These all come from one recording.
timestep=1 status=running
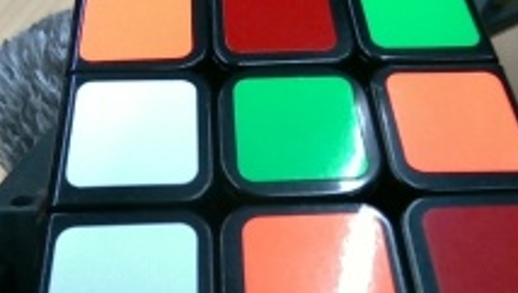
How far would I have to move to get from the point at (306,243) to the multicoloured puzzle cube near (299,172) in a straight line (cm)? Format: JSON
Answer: {"answer_cm": 1.1}
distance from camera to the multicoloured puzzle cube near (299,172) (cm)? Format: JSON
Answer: {"answer_cm": 7.5}
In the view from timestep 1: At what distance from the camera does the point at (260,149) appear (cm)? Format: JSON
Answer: {"answer_cm": 7.7}
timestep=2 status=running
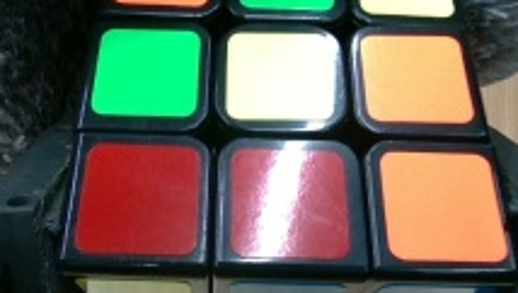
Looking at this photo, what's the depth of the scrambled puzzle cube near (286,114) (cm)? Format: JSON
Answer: {"answer_cm": 8.4}
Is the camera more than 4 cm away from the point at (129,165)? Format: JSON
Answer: {"answer": true}
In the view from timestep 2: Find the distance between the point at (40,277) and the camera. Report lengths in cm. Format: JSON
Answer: {"answer_cm": 7.3}
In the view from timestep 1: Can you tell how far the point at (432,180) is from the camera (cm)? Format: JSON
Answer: {"answer_cm": 7.4}
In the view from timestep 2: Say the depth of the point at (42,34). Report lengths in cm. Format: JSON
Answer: {"answer_cm": 10.4}
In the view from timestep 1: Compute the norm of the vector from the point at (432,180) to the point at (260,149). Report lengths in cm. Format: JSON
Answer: {"answer_cm": 2.4}
